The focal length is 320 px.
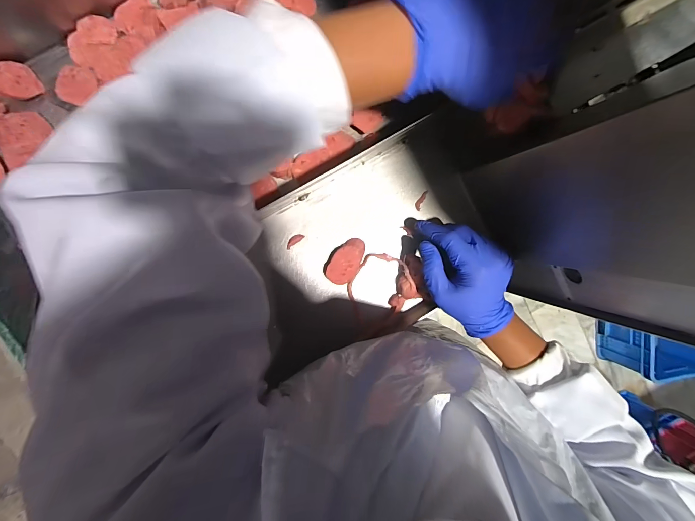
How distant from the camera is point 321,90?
190mm

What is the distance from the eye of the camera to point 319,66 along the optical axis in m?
0.18

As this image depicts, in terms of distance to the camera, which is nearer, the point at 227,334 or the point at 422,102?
the point at 227,334

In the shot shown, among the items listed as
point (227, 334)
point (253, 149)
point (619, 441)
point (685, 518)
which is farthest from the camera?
point (619, 441)

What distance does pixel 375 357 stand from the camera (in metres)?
0.29

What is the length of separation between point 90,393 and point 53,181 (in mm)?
101

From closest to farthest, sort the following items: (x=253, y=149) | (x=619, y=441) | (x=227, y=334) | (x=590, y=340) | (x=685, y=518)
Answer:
(x=227, y=334)
(x=253, y=149)
(x=685, y=518)
(x=619, y=441)
(x=590, y=340)

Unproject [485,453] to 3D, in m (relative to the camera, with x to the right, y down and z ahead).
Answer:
(0.099, 0.137, 0.225)

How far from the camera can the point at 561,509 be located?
0.19 metres

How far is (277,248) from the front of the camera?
36.8 centimetres

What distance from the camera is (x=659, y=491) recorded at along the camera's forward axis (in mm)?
271

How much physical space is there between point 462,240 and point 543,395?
0.616 ft

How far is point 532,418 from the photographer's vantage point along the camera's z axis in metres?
0.27

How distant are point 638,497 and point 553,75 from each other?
422mm

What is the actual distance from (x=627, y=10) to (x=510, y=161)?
236 millimetres

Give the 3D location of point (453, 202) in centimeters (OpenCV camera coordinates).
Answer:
(13.0, -7.2, 38.8)

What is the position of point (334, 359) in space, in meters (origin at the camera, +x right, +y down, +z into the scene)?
(-0.011, 0.088, 0.279)

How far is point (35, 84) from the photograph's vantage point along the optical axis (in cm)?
31.9

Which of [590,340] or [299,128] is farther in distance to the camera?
[590,340]

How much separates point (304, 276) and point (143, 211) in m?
0.23

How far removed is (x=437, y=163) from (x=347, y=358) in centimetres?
24.6

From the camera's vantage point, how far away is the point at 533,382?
0.34 m

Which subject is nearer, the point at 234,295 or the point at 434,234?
the point at 234,295
